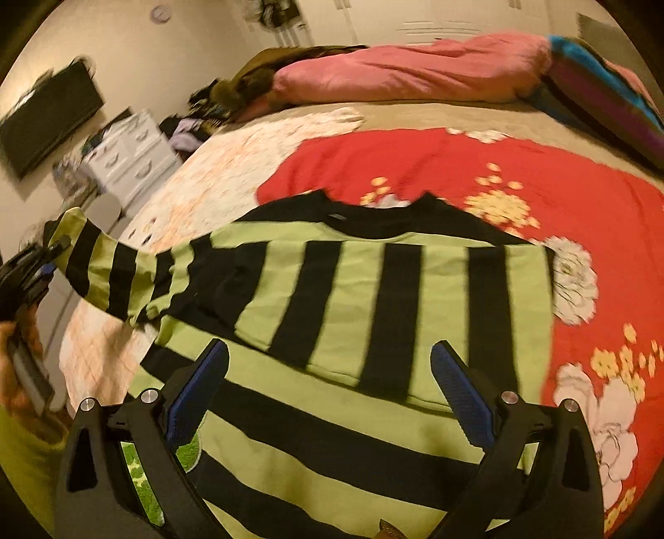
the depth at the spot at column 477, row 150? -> That's 320 mm.
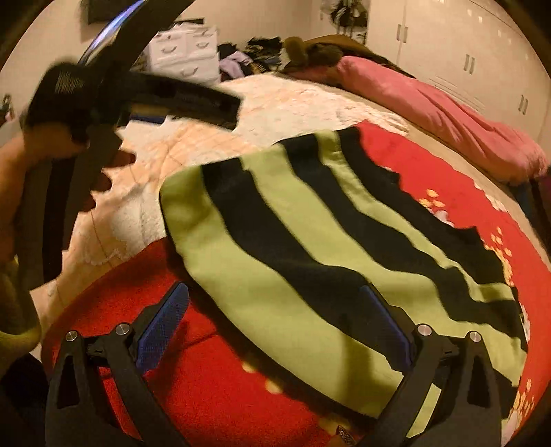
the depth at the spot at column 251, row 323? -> That's 110 mm.
